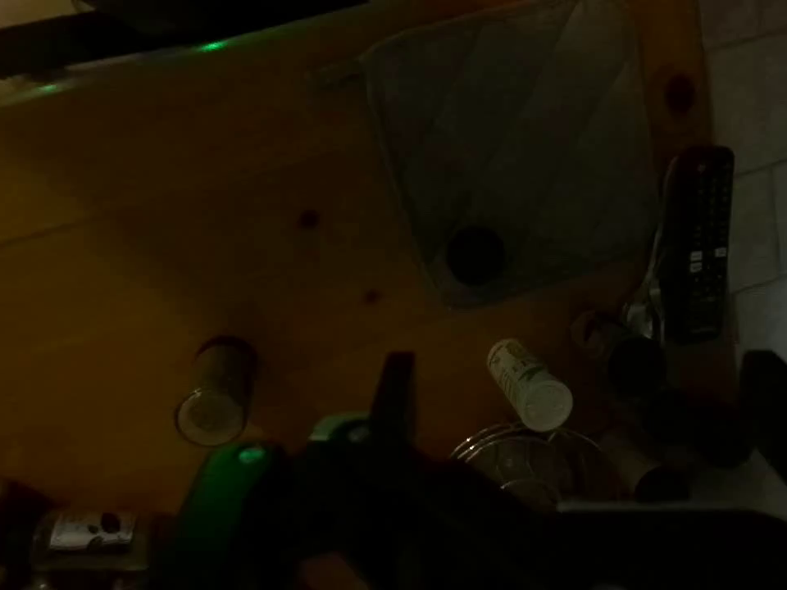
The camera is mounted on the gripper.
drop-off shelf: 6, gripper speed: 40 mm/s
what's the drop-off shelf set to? shelf 6
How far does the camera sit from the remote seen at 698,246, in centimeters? ~52.7cm
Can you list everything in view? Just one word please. Clutter
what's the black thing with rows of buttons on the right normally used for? controlling a TV or similar device
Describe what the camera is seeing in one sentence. A dimly lit wooden surface seen from above, with a quilted grey pad, a black remote and several jars and bottles, and dark gripper parts along the bottom.
